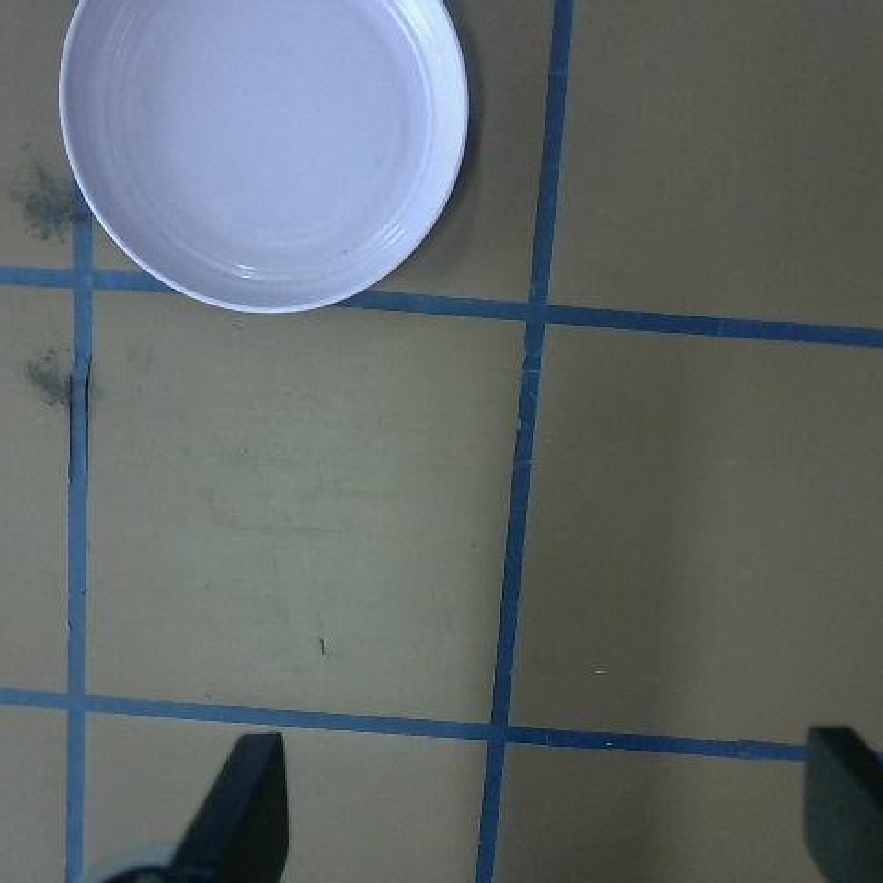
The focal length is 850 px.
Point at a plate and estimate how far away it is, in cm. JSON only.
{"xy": [265, 148], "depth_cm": 43.6}
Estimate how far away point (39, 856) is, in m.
0.49
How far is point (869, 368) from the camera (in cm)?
45.5
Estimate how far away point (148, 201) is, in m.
0.43
